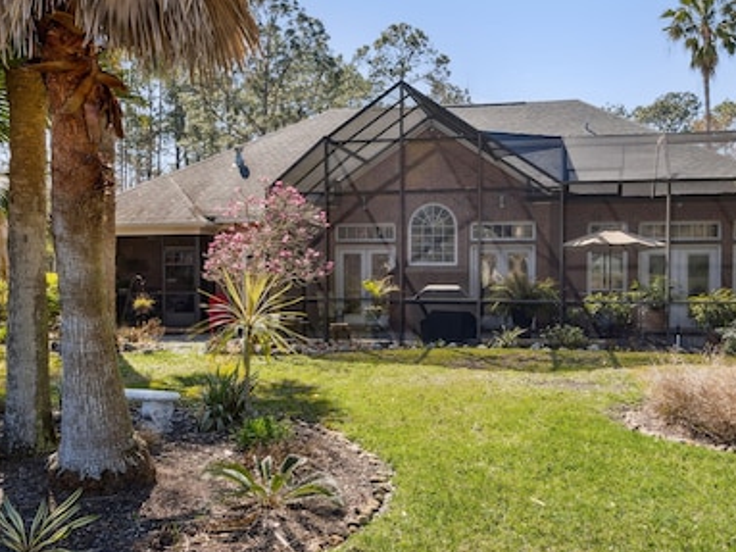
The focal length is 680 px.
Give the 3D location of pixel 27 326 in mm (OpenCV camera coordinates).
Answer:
(-2923, 433, 6071)

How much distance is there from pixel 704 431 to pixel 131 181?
41526 millimetres

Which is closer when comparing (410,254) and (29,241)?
(29,241)

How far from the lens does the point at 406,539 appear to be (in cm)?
437

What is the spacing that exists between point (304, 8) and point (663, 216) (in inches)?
959

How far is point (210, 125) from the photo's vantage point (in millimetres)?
35210

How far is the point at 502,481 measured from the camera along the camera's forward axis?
549cm

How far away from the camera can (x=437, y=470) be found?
5.83 m

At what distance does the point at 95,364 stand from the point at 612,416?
573 centimetres

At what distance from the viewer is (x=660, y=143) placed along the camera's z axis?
1613cm

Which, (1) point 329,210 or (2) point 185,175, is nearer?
(1) point 329,210

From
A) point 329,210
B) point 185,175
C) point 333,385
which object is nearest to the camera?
point 333,385

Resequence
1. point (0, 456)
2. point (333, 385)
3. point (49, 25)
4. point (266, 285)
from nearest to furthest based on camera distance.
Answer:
point (49, 25) < point (0, 456) < point (266, 285) < point (333, 385)

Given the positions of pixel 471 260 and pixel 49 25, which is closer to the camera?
pixel 49 25

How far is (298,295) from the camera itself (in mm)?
16787

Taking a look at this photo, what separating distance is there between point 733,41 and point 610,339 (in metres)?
17.1

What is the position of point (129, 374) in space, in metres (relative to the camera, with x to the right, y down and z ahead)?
(-3.89, 1.61, 11.42)

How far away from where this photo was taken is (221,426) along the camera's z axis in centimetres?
717

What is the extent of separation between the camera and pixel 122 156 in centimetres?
4063

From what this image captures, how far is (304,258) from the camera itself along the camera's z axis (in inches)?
581

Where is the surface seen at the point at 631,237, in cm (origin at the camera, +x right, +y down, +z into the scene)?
(583, -85, 1473)

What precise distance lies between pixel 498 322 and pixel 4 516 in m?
13.0

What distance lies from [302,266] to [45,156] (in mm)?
8890
